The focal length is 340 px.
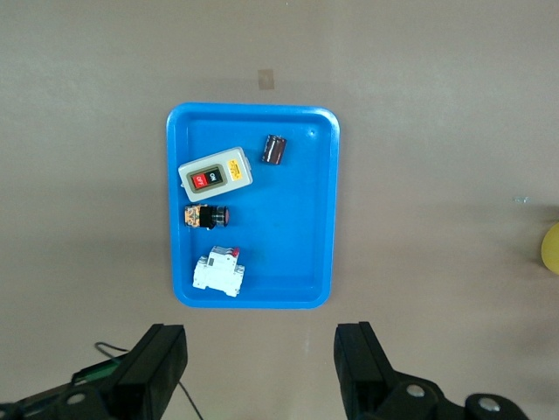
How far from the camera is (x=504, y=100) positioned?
0.544 meters

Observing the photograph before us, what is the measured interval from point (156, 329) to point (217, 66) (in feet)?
1.495

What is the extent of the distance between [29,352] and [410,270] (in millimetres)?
706

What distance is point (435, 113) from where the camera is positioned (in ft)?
1.786

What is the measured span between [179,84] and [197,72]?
0.034 m

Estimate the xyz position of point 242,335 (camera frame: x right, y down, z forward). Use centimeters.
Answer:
(-7.3, 22.3, 61.9)

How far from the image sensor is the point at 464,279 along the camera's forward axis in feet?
2.005

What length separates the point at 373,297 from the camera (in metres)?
0.612

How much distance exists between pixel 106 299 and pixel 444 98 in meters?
0.665

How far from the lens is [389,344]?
2.082 feet

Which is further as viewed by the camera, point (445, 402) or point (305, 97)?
point (305, 97)

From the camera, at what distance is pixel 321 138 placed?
543 mm

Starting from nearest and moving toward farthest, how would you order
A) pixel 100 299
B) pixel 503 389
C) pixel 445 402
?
pixel 445 402
pixel 100 299
pixel 503 389

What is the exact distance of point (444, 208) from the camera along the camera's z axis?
580 mm

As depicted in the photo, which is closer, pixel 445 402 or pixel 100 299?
pixel 445 402

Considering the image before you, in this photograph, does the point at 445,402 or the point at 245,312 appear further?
the point at 245,312

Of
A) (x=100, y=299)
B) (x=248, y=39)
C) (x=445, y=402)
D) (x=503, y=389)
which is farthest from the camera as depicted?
(x=503, y=389)

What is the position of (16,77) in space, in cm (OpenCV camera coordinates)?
(-40.4, -20.7, 51.0)

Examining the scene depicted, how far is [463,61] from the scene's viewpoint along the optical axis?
528mm

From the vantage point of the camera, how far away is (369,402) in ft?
0.395

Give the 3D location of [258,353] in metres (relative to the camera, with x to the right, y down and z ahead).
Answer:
(-0.043, 0.261, 0.629)

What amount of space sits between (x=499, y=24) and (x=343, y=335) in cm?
59.0

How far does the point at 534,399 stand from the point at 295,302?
1.767 feet
